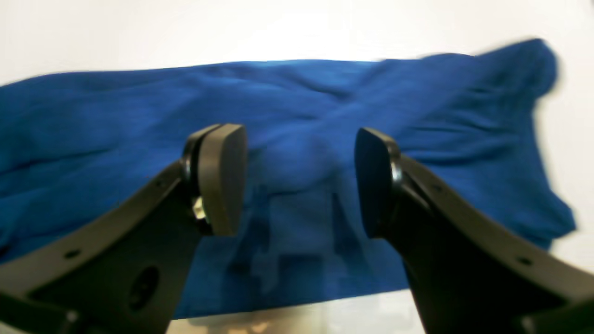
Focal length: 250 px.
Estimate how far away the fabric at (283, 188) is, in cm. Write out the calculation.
Physical size ≈ 20.3 cm
Endpoints: (275, 61), (292, 304)
Size in the image = sqrt((292 - 275)^2 + (304 - 61)^2) = 244 px
Distance from the camera = focal length * physical size / size in the image = 250 * 20.3 / 244 = 20.8 cm
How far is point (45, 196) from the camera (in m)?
0.206
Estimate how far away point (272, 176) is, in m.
0.212
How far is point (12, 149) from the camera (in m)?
0.212
